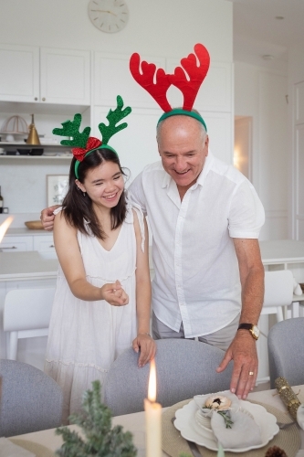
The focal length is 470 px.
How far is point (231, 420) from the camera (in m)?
0.979
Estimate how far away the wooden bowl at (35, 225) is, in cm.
440.2
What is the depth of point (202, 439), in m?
1.023
